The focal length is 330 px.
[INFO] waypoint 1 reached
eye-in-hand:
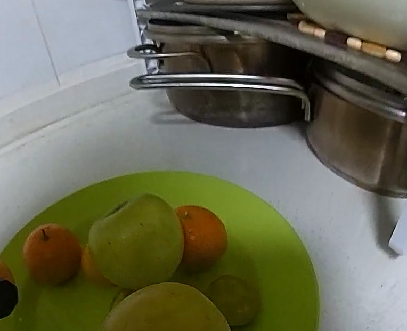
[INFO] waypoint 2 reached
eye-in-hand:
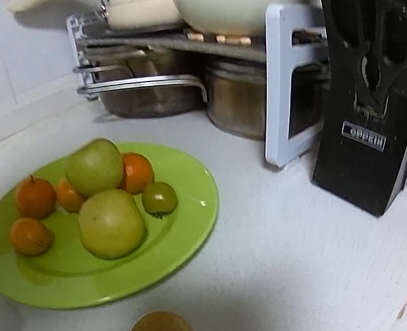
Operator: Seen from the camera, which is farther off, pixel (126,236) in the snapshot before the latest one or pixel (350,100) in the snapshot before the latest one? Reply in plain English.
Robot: Checking pixel (126,236) in the snapshot before the latest one against pixel (350,100) in the snapshot before the latest one, the farther from the camera turns out to be pixel (350,100) in the snapshot before the latest one.
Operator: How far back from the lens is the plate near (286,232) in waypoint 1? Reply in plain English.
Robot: The plate near (286,232) in waypoint 1 lies at roughly 20.3cm from the camera.
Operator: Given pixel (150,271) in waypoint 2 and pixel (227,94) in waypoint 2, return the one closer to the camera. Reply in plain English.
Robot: Comparing pixel (150,271) in waypoint 2 with pixel (227,94) in waypoint 2, the nearer to the camera is pixel (150,271) in waypoint 2.
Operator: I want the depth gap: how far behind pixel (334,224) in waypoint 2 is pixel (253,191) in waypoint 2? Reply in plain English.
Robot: Compared with pixel (334,224) in waypoint 2, pixel (253,191) in waypoint 2 is farther from the lens by 4.3cm.
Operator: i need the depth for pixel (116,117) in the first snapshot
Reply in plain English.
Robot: Pixel (116,117) in the first snapshot lies at roughly 41.4cm from the camera.
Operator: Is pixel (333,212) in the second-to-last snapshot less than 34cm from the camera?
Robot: yes
